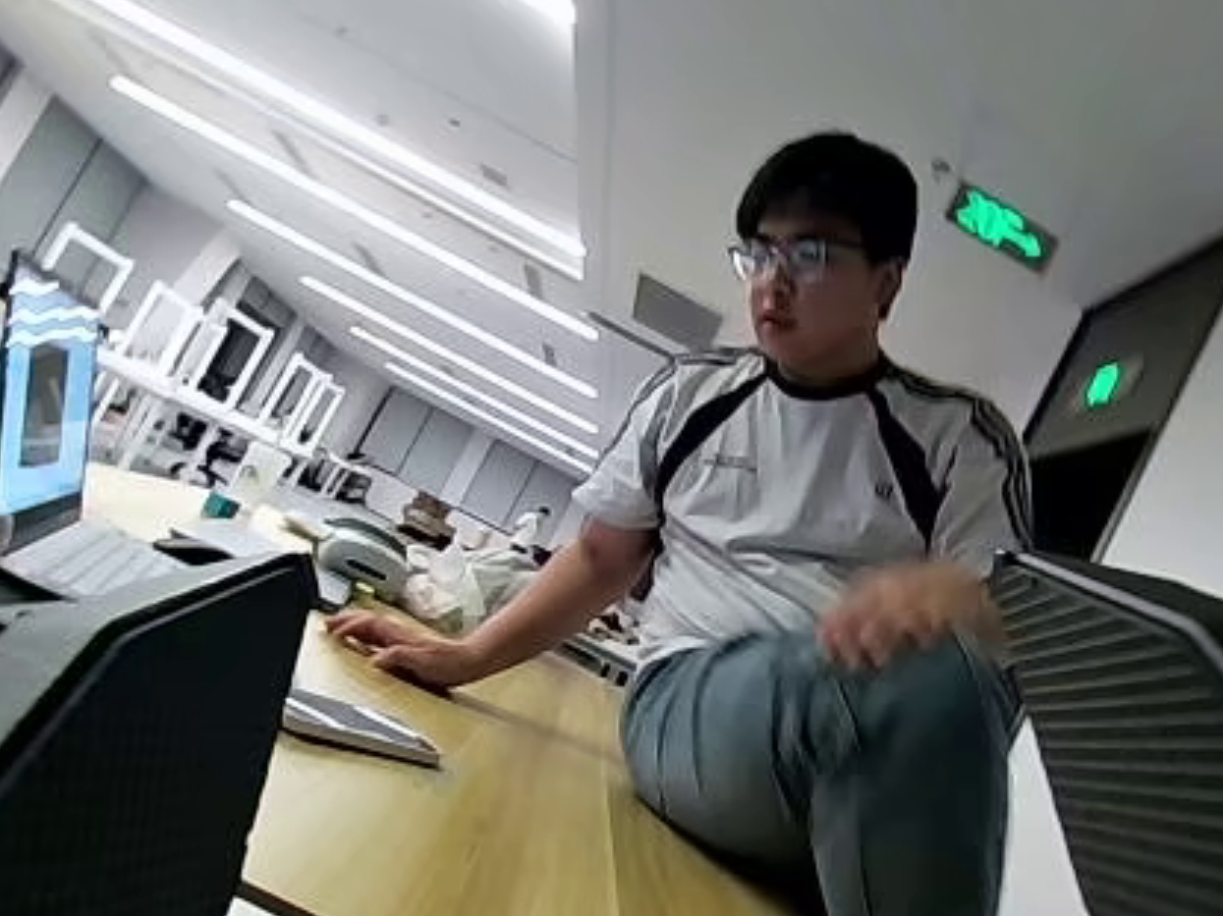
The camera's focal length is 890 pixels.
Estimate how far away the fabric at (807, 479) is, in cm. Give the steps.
True size ≈ 51.9 cm
Endpoints: (608, 522), (1014, 436)
Size in the image = sqrt((1014 - 608)^2 + (522 - 436)^2) = 415 px
Depth = focal length * true size / size in the image = 890 * 51.9 / 415 = 111.3 cm
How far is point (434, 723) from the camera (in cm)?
91.2
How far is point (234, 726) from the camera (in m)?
0.09
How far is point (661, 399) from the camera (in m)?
1.20
